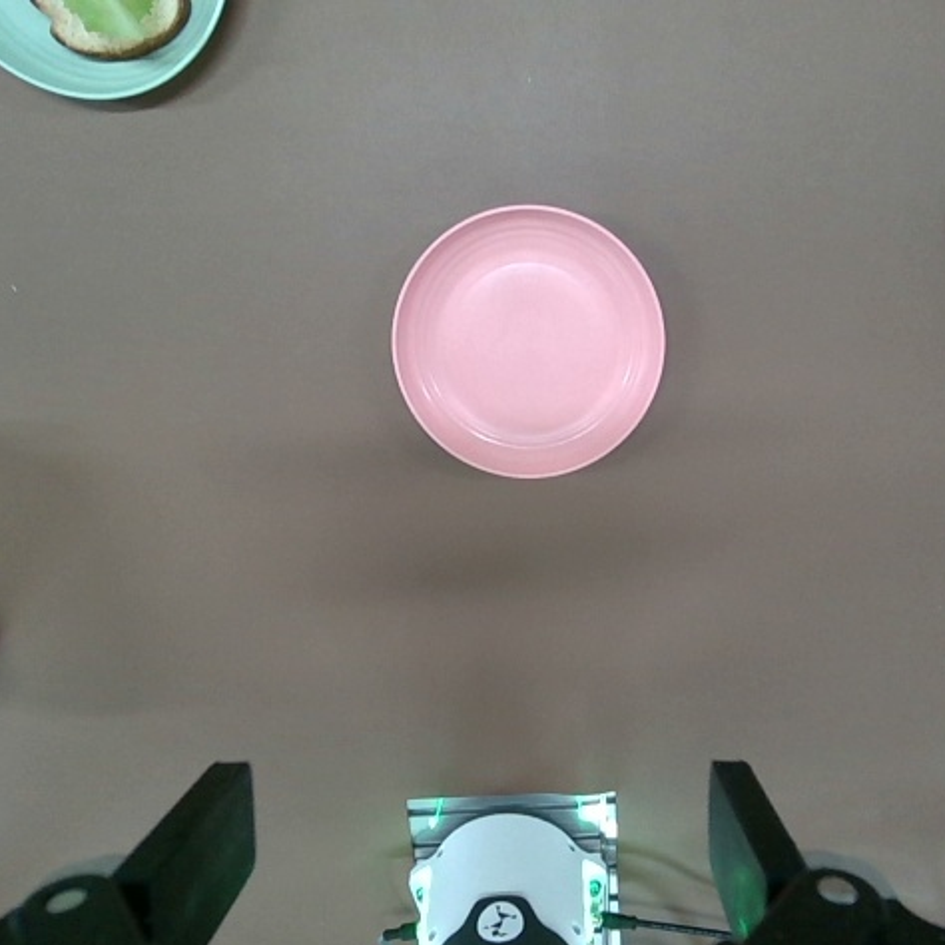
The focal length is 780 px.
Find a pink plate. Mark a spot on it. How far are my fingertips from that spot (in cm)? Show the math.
Where the fingertips would meet: pixel (484, 779), depth ~ 16.4 cm
Pink plate: pixel (529, 319), depth ~ 57.7 cm
Ahead = object depth - fingertip depth = 57.7 - 16.4 = 41.3 cm
Right of the fingertips ~ 0.8 cm
Down from the fingertips ~ -18.7 cm
Distance = sqrt(ahead**2 + right**2 + down**2) = sqrt(41.3**2 + 0.8**2 + (-18.7)**2) = 45.3 cm
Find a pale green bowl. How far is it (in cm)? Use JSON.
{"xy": [4, 34], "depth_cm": 50.3}
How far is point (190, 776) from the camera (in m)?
0.702
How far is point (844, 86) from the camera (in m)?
0.531
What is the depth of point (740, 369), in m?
0.593
